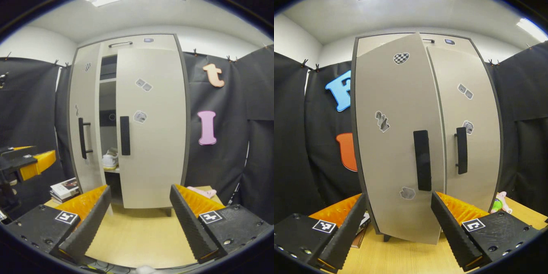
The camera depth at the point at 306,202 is fifty-five centimetres.
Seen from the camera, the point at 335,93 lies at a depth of eighty-two centimetres.
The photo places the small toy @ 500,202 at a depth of fifty-six centimetres.
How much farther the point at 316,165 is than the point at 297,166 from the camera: nineteen centimetres.
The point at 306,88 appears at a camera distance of seventy centimetres.
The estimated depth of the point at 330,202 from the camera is eighty centimetres.
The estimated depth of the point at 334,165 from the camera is eighty-two centimetres.
